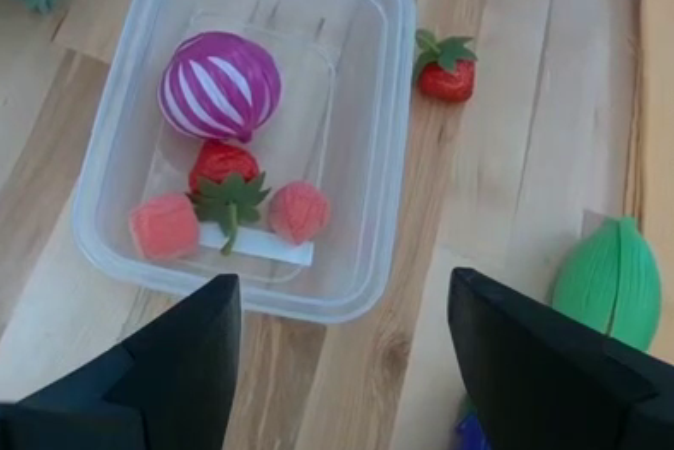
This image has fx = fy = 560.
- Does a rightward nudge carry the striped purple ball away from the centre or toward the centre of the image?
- toward the centre
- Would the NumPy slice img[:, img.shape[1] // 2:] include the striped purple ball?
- no
